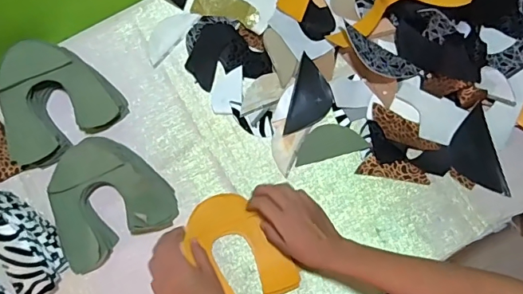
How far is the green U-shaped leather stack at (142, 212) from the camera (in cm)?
65.9
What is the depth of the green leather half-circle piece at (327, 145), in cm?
68.9
